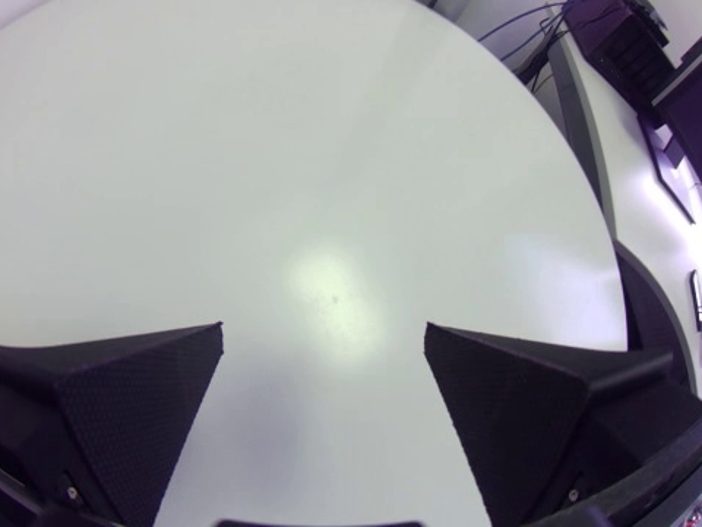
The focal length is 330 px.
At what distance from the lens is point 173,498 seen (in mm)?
152

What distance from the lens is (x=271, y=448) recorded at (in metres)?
0.182

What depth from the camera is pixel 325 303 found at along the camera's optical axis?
0.704ft

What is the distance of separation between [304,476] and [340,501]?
0.107 ft

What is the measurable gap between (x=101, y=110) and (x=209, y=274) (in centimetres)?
17.1

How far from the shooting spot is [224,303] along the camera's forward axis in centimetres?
19.5

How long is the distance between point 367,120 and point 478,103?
5.90 inches

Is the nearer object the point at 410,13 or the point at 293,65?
the point at 293,65

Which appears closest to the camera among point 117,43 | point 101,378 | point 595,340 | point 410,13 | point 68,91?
point 101,378

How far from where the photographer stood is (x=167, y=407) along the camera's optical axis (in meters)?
0.070

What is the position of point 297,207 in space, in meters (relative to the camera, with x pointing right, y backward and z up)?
(-0.036, -0.224, 0.038)

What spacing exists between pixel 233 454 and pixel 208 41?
0.333 metres

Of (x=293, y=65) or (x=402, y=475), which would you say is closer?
(x=402, y=475)

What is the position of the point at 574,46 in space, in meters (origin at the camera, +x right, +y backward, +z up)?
(0.553, -0.538, 0.507)

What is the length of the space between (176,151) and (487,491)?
25.4 cm

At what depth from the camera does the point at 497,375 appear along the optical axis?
7.3 centimetres

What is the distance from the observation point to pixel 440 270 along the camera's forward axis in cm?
24.7

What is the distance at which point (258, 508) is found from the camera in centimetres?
16.7

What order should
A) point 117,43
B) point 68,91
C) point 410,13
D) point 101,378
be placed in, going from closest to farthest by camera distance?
point 101,378 → point 68,91 → point 117,43 → point 410,13

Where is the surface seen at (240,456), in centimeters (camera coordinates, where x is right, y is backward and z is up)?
(-6.6, -17.4, -12.1)

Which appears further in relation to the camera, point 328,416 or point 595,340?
point 595,340

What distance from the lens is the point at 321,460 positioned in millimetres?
188

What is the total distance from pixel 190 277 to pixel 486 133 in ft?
0.989
